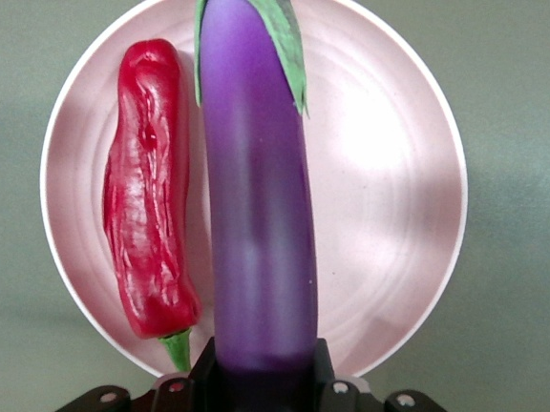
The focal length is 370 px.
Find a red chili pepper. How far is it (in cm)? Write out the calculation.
Location: (148, 164)
Opposite edges: (138, 43), (156, 336)
Size in the image = √((156 - 138)² + (336 - 43)²) = 294 px
Real size ≈ 13.1 cm
Depth = focal length × real size / size in the image = 370 × 13.1 / 294 = 16.5 cm
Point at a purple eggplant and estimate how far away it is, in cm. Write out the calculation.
Location: (250, 73)
Opposite edges: (211, 229), (313, 226)
Size in the image = √((313 - 211)² + (229 - 226)²) = 102 px
Real size ≈ 3.1 cm
Depth = focal length × real size / size in the image = 370 × 3.1 / 102 = 11.2 cm
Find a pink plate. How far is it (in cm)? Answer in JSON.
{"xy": [388, 164], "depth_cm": 18.4}
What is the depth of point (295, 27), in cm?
11.0
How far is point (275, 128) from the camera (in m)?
0.107
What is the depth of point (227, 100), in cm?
10.6
